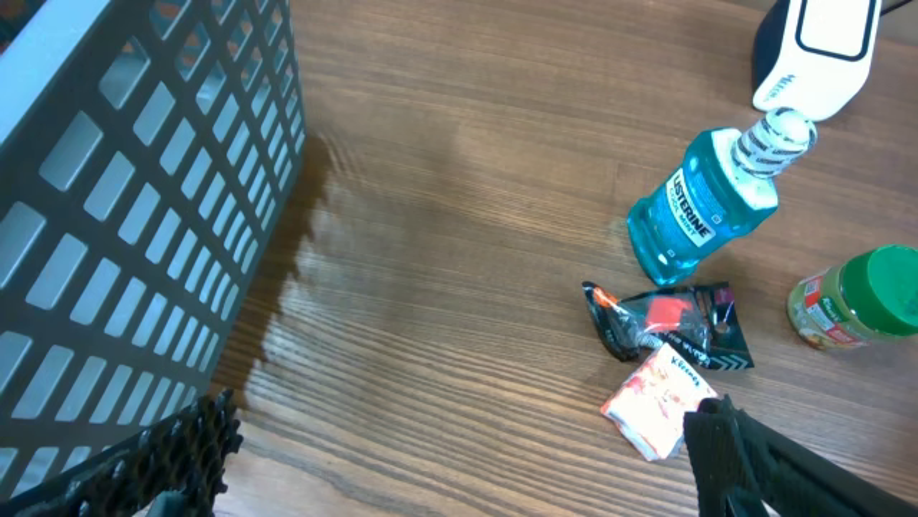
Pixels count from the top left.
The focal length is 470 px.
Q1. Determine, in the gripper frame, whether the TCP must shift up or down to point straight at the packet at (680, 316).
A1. In the gripper's own frame, pointing straight at the packet at (680, 316) requires the gripper to move down.

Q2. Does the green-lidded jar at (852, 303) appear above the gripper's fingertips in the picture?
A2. Yes.

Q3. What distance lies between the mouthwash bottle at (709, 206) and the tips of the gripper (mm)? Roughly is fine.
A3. About 293 mm.

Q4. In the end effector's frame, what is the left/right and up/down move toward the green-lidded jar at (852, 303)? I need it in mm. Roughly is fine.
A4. The sideways and vertical offset from the gripper's axis to the green-lidded jar at (852, 303) is 297 mm to the right and 110 mm down.

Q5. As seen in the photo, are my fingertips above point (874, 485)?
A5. Yes.

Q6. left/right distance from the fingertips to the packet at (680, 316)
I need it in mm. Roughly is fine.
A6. Estimate: 179 mm to the right.

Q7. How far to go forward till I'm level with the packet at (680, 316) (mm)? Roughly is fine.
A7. 248 mm from the fingertips.

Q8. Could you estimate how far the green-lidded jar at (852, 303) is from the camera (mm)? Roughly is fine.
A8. Depth: 348 mm.

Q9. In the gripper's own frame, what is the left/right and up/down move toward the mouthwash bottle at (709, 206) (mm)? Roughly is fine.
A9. Go 173 mm to the right and 35 mm down.

